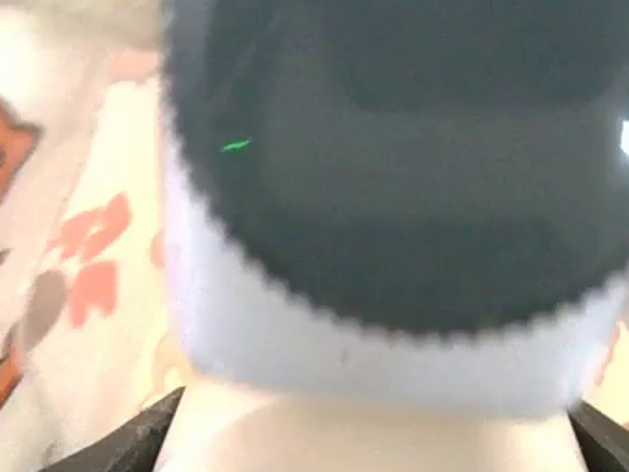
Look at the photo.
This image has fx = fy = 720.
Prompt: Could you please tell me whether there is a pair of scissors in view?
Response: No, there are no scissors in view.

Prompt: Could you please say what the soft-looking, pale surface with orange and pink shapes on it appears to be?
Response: It appears to be a patterned cloth.

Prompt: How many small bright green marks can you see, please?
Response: Just one.

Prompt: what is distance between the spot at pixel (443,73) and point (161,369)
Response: 12.5 cm

